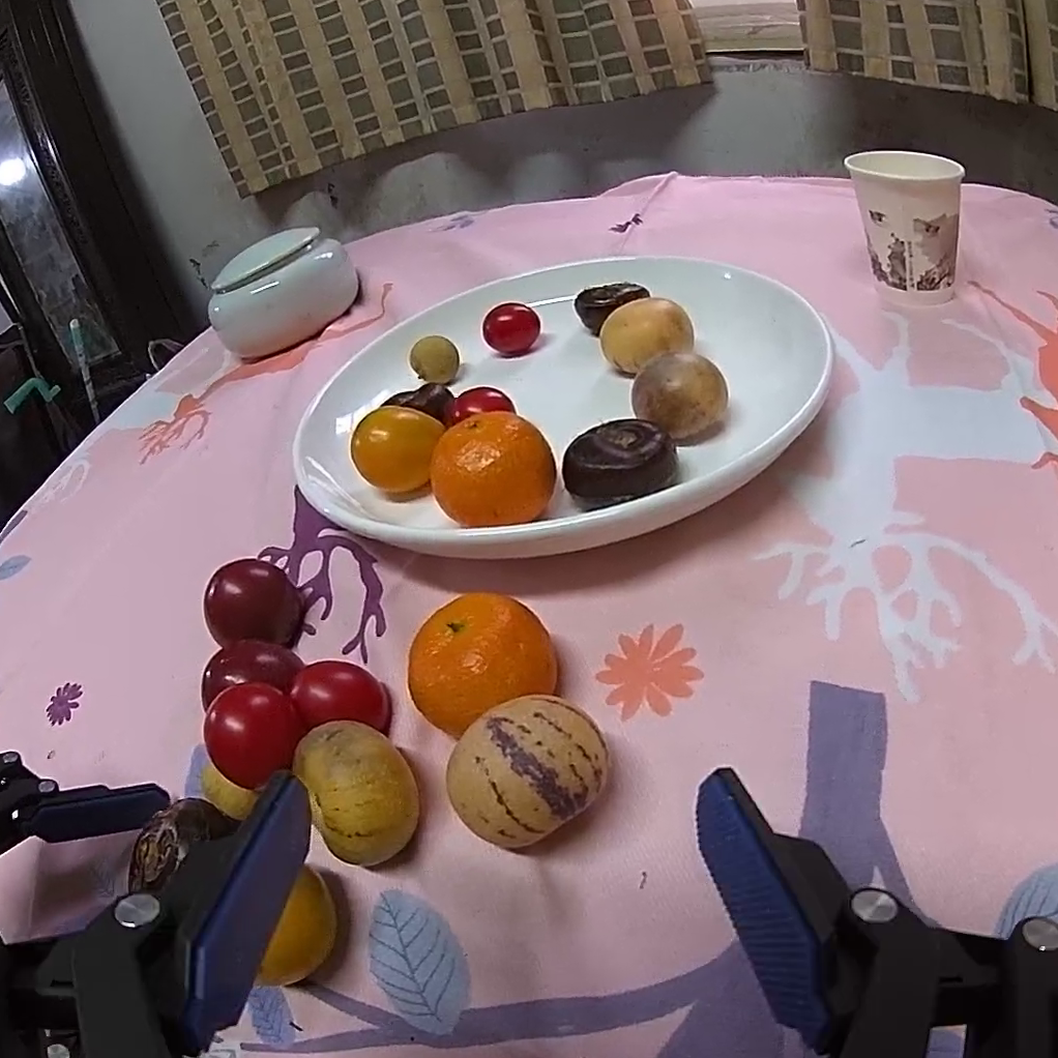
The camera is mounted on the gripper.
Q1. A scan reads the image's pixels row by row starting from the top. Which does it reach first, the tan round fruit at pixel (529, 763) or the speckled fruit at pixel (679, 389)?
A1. the speckled fruit

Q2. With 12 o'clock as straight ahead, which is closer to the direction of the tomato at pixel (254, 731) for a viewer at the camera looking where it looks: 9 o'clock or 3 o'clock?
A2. 9 o'clock

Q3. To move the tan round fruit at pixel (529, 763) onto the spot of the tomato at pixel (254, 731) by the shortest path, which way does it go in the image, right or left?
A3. left

